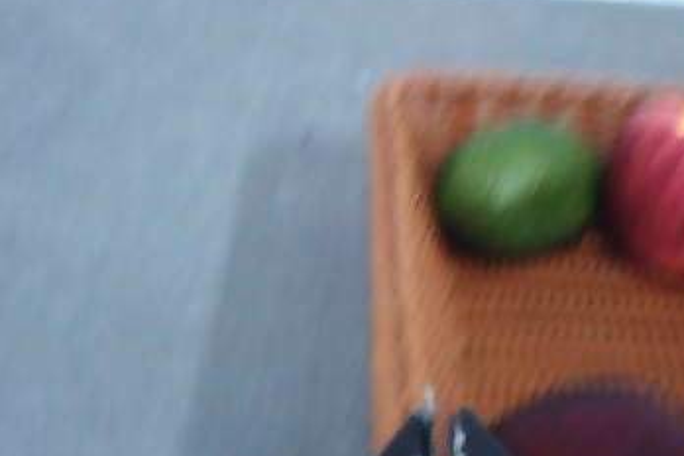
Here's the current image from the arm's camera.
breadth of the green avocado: 70 millimeters.
